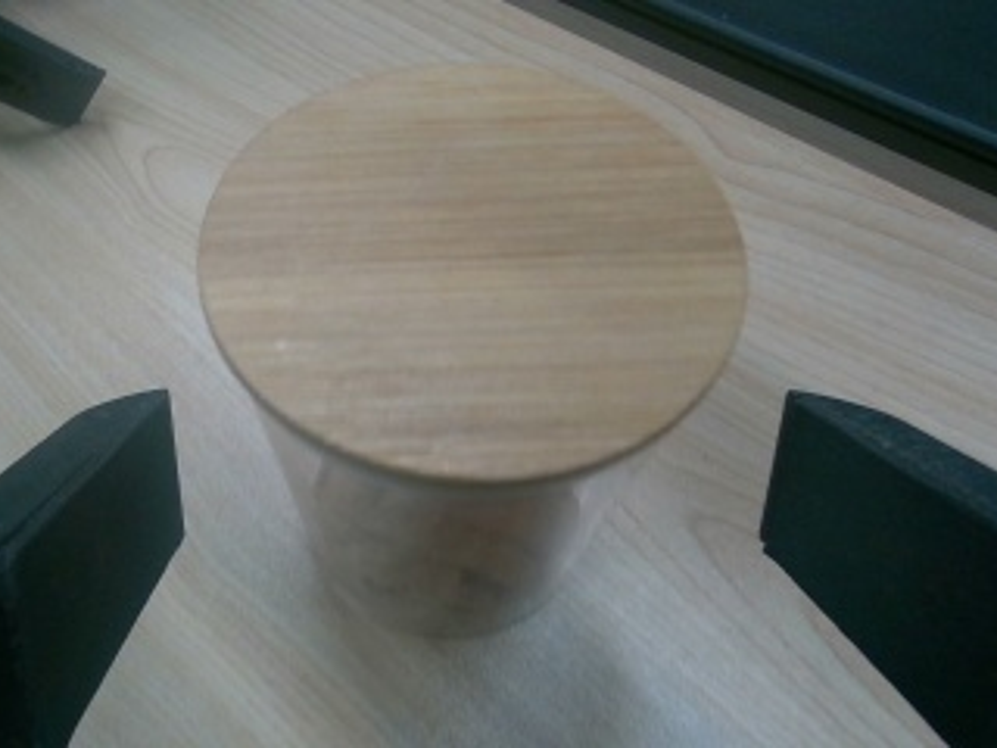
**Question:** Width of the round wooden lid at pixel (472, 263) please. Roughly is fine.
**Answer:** Looks like 52 millimetres.

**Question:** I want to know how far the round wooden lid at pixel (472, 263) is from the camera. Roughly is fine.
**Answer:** 66 millimetres.

